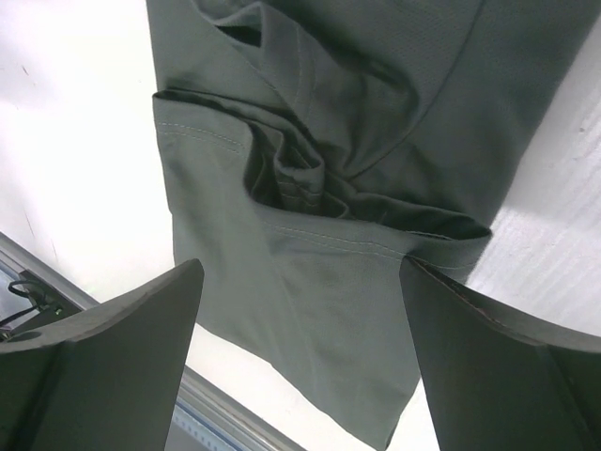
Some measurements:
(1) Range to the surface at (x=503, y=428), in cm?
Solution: 7.5 cm
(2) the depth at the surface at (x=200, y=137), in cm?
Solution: 21.1 cm
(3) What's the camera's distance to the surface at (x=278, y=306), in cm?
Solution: 24.9 cm
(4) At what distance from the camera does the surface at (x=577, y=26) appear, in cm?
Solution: 11.7 cm
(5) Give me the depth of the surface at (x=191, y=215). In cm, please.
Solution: 25.1 cm
